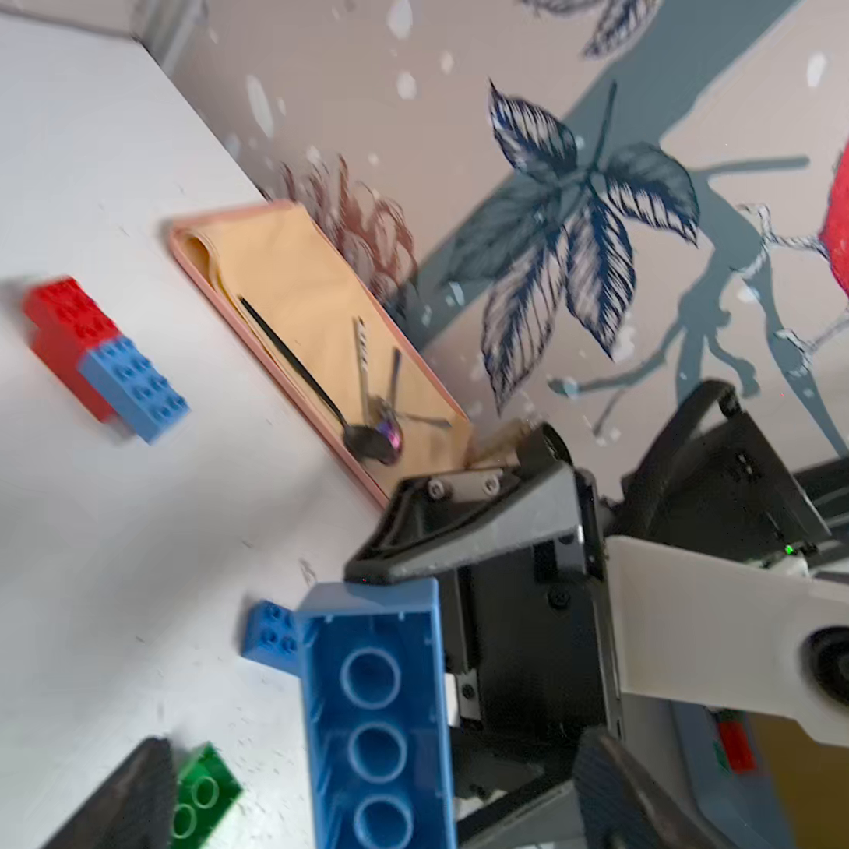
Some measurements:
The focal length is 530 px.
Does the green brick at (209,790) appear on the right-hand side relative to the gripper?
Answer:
No
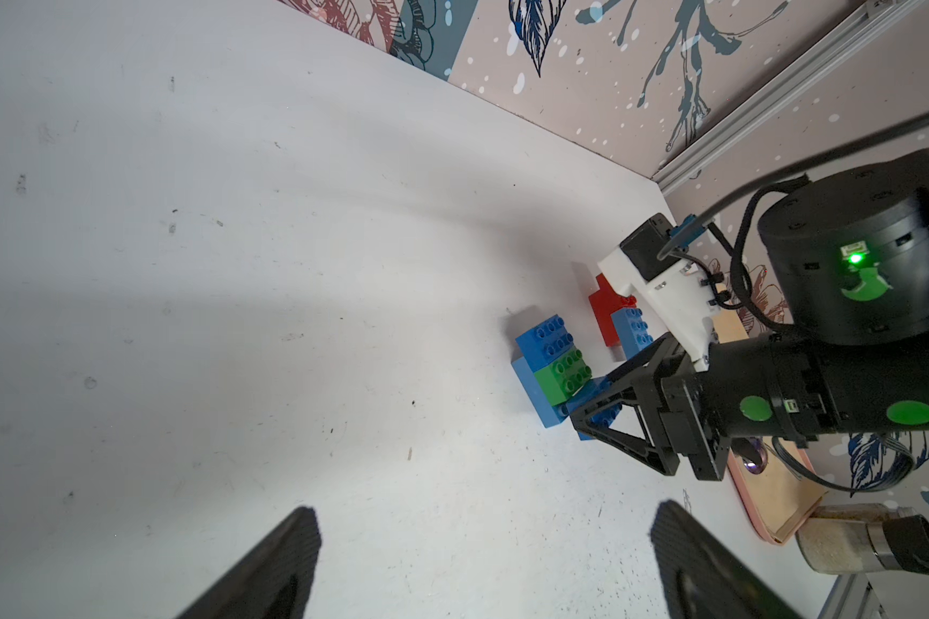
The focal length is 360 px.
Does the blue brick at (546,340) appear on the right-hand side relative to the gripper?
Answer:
Yes
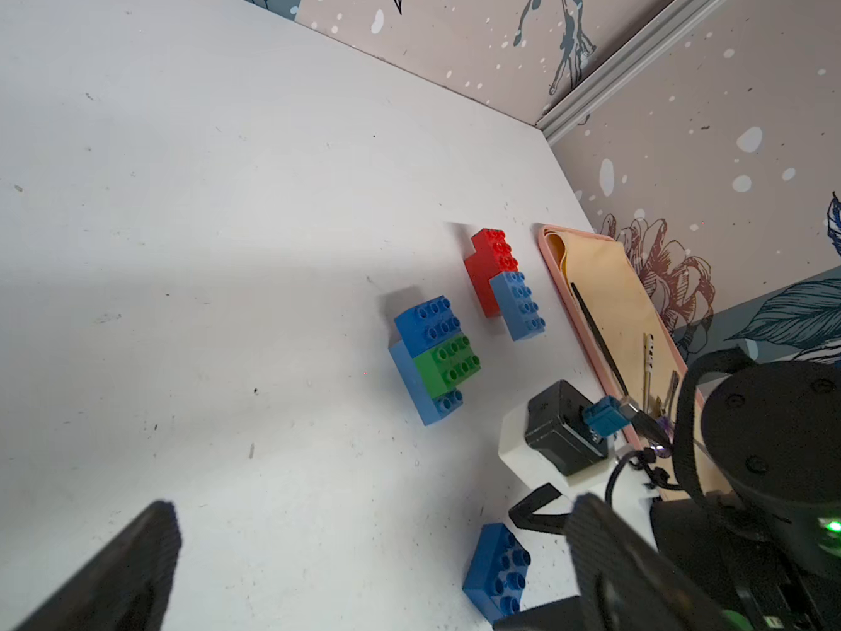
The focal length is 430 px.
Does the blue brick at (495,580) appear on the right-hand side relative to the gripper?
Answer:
Yes
